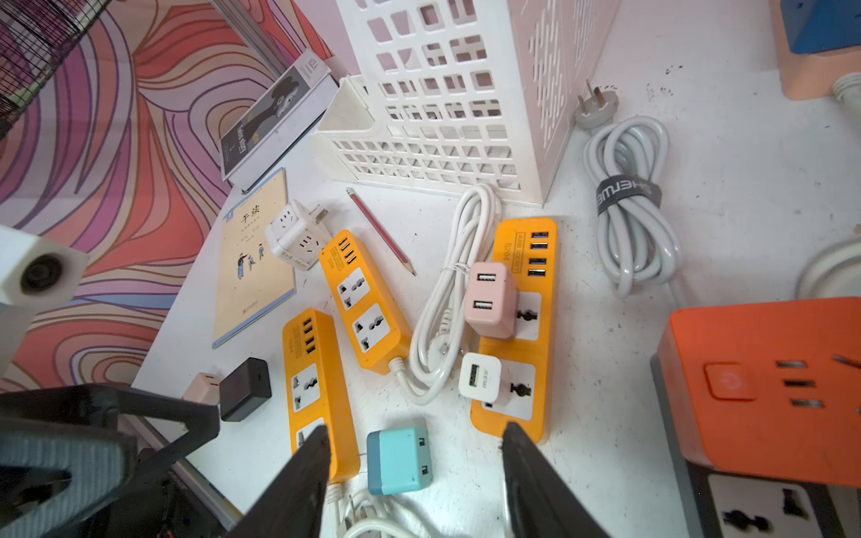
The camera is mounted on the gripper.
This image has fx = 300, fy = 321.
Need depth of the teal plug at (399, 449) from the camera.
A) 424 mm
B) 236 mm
B
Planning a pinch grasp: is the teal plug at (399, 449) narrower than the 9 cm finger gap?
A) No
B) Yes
B
